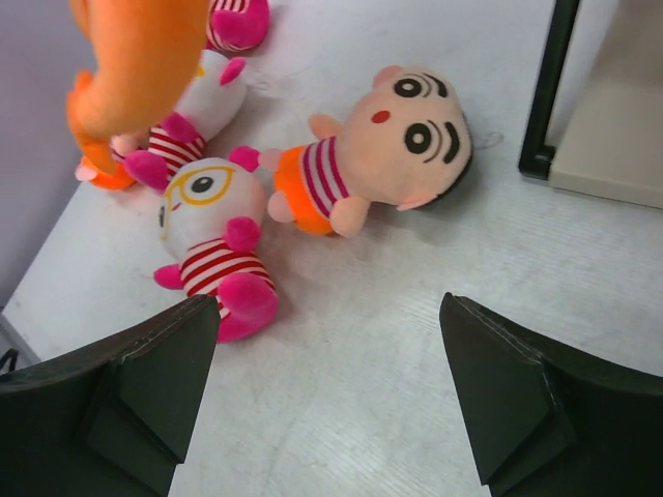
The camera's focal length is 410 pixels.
**Question:** Please give distance of point (149, 346) from point (207, 400). In mm, please. Answer in a sentence.
**Answer:** In the real scene, point (149, 346) and point (207, 400) are separated by 334 millimeters, point to point.

**Question:** Tell me how far into the scene point (207, 400) sits, measured from the camera. In mm, please. Answer in a sentence.
**Answer:** The photo places point (207, 400) at a depth of 393 millimeters.

**Question:** As seen in the photo, which lies farther from the camera: point (305, 91) or point (31, 59)? Answer in a sentence.
**Answer:** Between point (305, 91) and point (31, 59), the one lying at greater depth is point (31, 59).

**Question:** how far away is point (371, 230) from point (31, 59)
In mm, please. Answer in a sentence.
**Answer:** The straight-line distance between point (31, 59) and point (371, 230) is 559 millimeters.

**Question:** Range to point (205, 237) (mm)? Answer in a sentence.
**Answer:** In camera coordinates, point (205, 237) has a depth of 371 millimeters.

**Question:** Quick one: depth of point (139, 241) (mm)? Answer in a sentence.
**Answer:** From the viewpoint of this photo, point (139, 241) is 530 millimeters away.

